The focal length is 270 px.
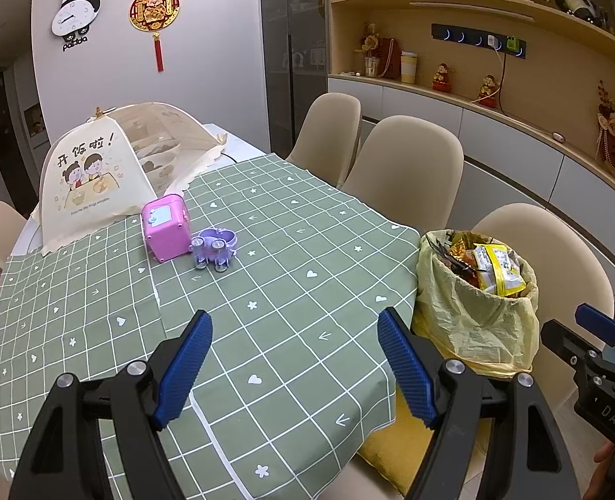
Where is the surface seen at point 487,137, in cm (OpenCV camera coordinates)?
(64.6, -39.2, 74.2)

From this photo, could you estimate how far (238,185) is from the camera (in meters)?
0.62

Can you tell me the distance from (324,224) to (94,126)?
0.64 metres

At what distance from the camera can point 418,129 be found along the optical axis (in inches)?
30.01

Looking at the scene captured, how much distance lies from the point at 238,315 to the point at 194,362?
26.1 cm

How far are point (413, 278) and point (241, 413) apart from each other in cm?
30.3

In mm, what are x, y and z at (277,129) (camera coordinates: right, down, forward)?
(-239, -985, 2041)

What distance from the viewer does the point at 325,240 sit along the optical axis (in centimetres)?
46.5

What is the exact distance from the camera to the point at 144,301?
35.0 centimetres

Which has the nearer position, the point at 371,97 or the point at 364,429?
the point at 364,429

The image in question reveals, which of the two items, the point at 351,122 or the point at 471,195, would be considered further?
the point at 351,122

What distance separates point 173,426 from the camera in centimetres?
22.1

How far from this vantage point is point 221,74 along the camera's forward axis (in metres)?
1.70

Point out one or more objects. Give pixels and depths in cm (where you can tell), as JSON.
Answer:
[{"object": "green checked tablecloth", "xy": [279, 274], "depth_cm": 40.5}, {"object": "purple toy", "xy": [214, 247], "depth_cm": 37.8}, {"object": "mesh food cover", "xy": [116, 177]}, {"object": "yellow bag", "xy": [472, 318], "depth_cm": 31.6}, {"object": "pink toy box", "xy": [165, 228], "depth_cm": 38.2}]

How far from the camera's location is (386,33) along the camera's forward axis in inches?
43.80

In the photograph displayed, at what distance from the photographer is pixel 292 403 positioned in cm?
25.6

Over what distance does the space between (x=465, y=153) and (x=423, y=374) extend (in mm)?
1046

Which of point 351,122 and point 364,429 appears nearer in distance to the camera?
point 364,429
